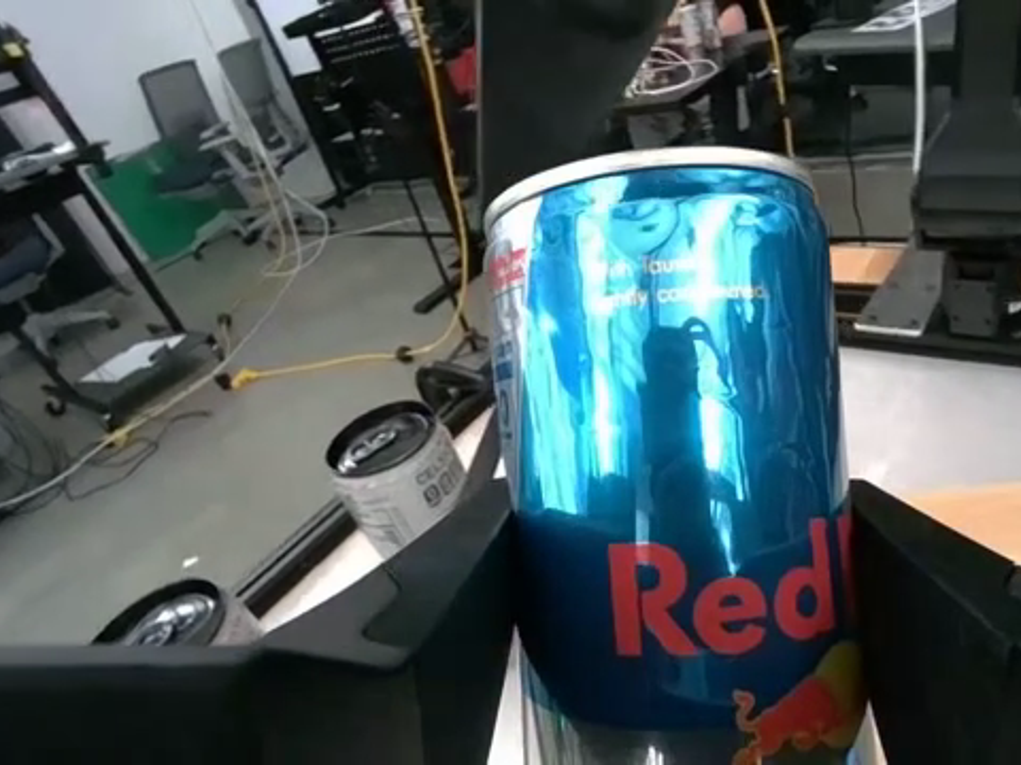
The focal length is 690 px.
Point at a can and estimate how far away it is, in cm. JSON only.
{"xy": [664, 351], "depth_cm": 8.3}
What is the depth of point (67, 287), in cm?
372.8
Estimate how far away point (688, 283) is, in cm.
8.2
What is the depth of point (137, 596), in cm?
198.4
